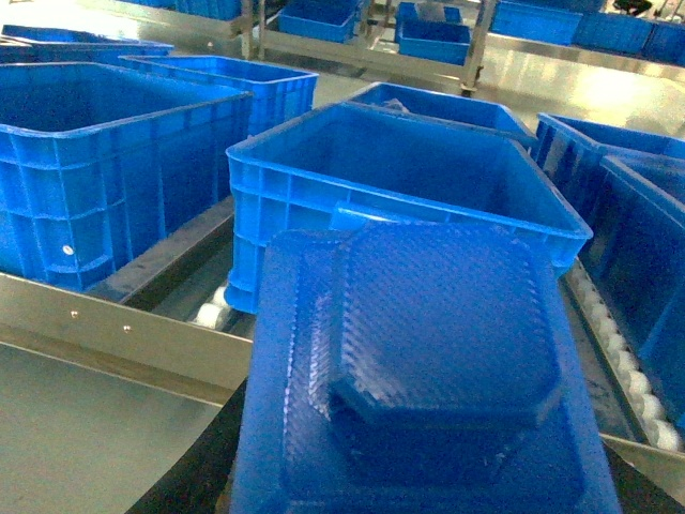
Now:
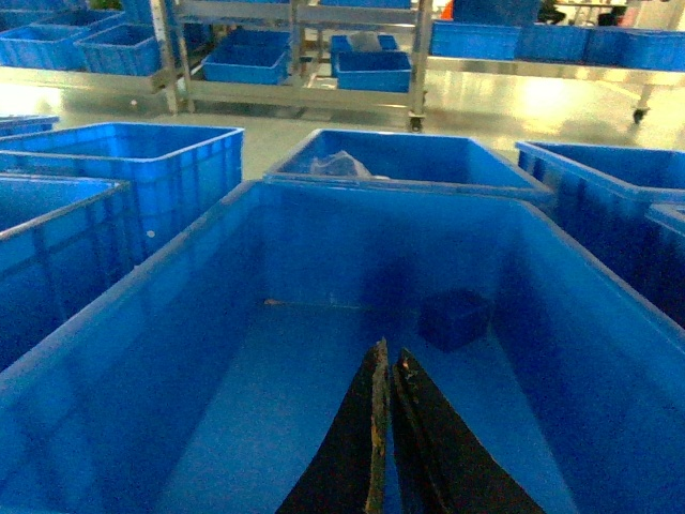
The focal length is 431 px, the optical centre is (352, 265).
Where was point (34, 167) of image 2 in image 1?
[180, 77]
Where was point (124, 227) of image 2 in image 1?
[244, 122]
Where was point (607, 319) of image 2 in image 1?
[530, 193]
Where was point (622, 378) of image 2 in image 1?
[528, 220]
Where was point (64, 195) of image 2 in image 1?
[207, 96]
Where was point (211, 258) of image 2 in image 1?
[307, 139]
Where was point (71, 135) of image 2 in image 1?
[189, 61]
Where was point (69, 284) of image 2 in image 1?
[216, 146]
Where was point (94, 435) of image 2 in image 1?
hidden
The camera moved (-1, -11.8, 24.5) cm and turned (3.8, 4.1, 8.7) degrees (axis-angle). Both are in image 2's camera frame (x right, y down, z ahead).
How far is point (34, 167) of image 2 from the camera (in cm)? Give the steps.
Same point in image 1: (180, 77)
Lens distortion: small
Corrected for the turn = (180, 77) rotated by (-3.8, -4.1, -8.7) degrees = (123, 135)
Parallax in x = 123 - 34 = 89 px
Pixels from centre = 123 - 352 = -229 px
Depth = (focal length · move right - pixels from centre · move ahead) / parallax = (431 · (-1) - (-229) · 24.5) / 89 = (-431 - (-5610.5)) / 89 = 5179.5 / 89 = 58.2 cm
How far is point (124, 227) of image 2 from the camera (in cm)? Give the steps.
Same point in image 1: (244, 122)
Lens distortion: small
Corrected for the turn = (244, 122) rotated by (-3.8, -4.1, -8.7) degrees = (194, 170)
Parallax in x = 194 - 124 = 70 px
Pixels from centre = 194 - 352 = -158 px
Depth = (focal length · move right - pixels from centre · move ahead) / parallax = (431 · (-1) - (-158) · 24.5) / 70 = (-431 - (-3871)) / 70 = 3440 / 70 = 49.1 cm
